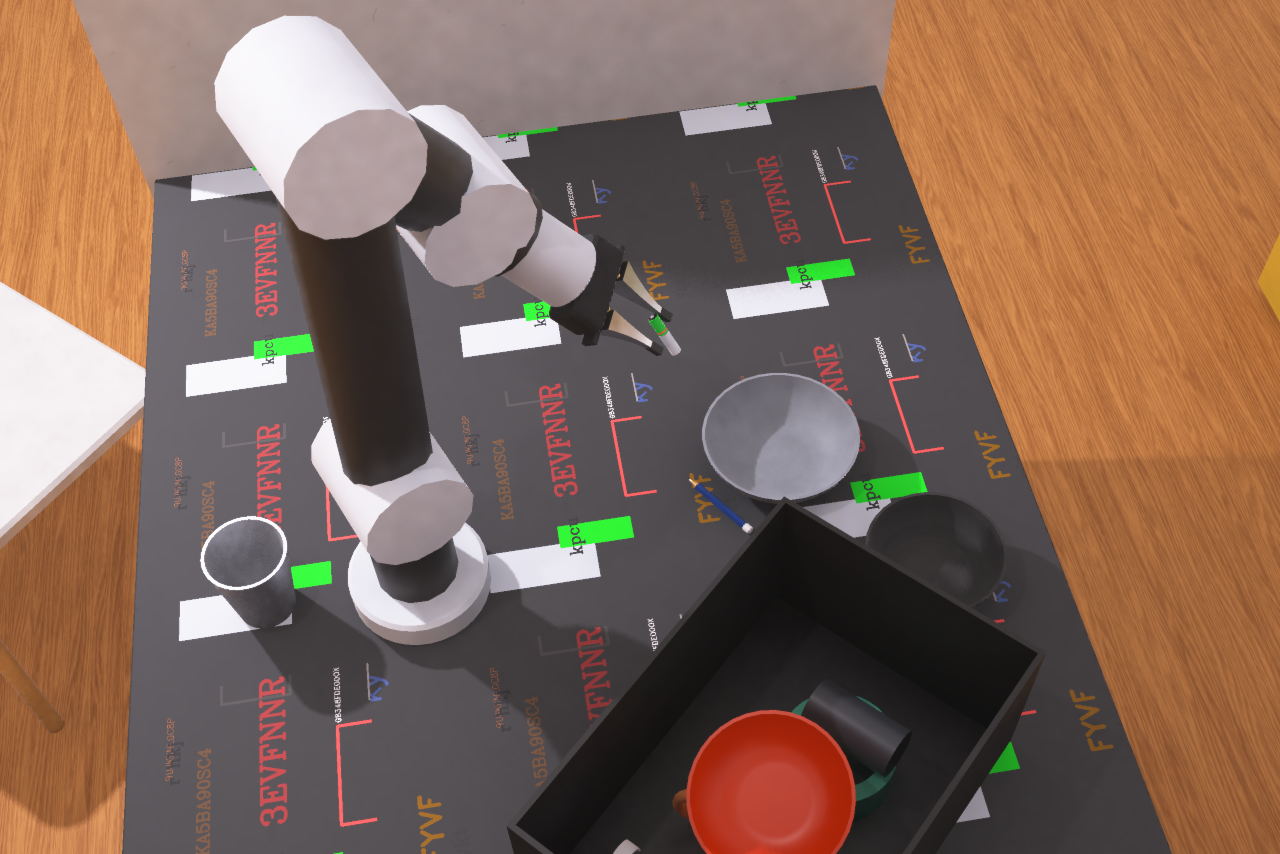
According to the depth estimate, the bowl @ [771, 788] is 1.23 m from the camera.
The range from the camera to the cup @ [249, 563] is 1.46 m.
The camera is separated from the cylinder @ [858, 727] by 1.27 m.
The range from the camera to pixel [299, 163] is 0.94 m.
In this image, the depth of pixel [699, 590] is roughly 1.46 m.
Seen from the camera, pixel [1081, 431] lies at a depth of 2.64 m.
